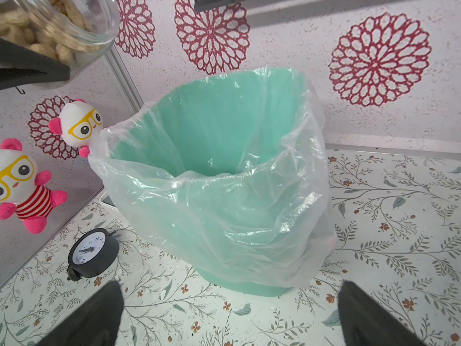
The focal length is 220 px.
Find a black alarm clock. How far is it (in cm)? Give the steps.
Location: (93, 252)
Edges: (87, 232), (96, 276)
Apparent size = sqrt((96 - 87)^2 + (276 - 232)^2) = 45 px
True size: about 9.4 cm
Depth = focal length * true size / apparent size = 220 * 9.4 / 45 = 46.0 cm
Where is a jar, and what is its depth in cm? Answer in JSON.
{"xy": [67, 28], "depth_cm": 17.5}
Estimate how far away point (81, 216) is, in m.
0.607
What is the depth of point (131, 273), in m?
0.440
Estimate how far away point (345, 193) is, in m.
0.443
